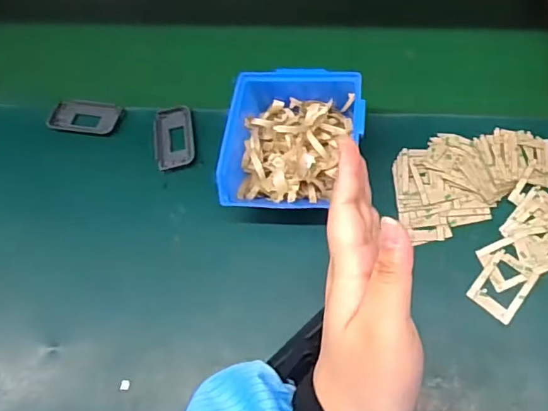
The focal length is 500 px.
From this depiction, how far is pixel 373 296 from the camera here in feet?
0.855

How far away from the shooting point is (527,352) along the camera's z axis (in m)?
0.391

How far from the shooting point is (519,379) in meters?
0.386

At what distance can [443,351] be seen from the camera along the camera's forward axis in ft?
1.315

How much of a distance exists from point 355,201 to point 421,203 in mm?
181

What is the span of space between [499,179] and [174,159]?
31.8 centimetres

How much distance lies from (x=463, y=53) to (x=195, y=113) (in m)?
0.311

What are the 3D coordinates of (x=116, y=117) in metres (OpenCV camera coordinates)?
(-0.160, -0.097, 0.569)

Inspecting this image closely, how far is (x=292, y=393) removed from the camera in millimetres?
311

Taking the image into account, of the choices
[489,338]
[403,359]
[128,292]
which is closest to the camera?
[403,359]

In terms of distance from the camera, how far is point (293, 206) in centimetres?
46.1

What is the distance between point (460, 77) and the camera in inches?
20.86

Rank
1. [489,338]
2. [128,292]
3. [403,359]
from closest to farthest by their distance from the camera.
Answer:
[403,359] < [489,338] < [128,292]

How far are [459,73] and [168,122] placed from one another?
32.3 cm

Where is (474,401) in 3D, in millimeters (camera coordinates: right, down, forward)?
(155, 148, 384)

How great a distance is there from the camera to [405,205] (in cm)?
46.1

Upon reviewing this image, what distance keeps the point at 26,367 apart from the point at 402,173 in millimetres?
357

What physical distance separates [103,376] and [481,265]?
32.2 cm

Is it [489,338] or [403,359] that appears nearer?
[403,359]

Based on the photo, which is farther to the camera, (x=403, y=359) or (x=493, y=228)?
(x=493, y=228)

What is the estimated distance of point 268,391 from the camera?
29.9 centimetres

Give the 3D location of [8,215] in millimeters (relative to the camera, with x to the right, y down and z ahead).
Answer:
(-255, 4, 567)
